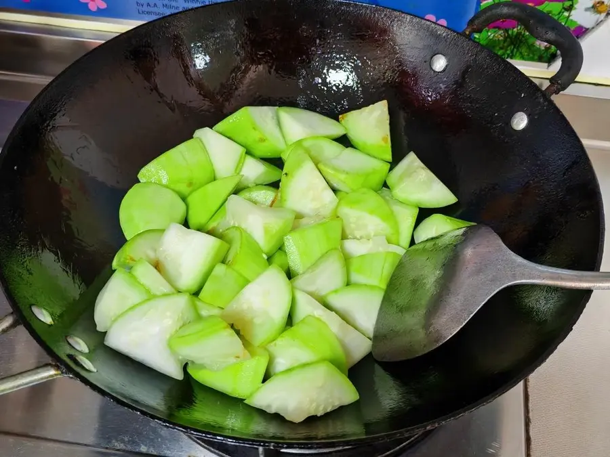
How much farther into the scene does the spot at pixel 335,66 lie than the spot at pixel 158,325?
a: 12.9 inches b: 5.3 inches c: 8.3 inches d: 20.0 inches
b
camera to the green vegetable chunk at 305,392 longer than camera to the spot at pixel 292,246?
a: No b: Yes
a
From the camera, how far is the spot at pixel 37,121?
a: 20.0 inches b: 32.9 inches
a
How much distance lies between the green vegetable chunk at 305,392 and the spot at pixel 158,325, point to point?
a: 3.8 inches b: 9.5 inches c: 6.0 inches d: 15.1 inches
a
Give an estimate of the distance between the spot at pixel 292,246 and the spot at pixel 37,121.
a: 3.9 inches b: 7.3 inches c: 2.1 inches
b
